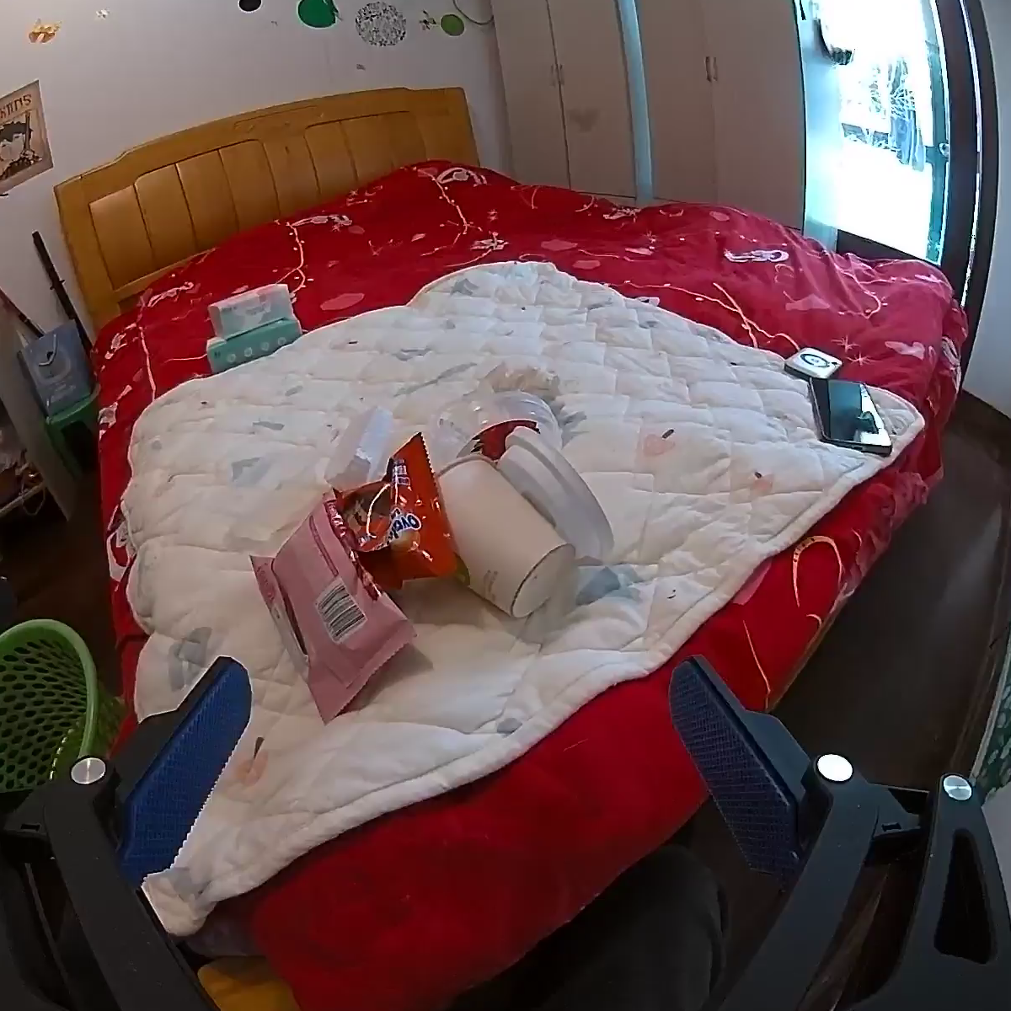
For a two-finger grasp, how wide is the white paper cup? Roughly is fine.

~0.05 meters

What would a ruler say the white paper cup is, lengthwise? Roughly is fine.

~0.09 meters

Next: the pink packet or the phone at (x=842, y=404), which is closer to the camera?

the pink packet

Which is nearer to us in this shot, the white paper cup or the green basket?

the white paper cup

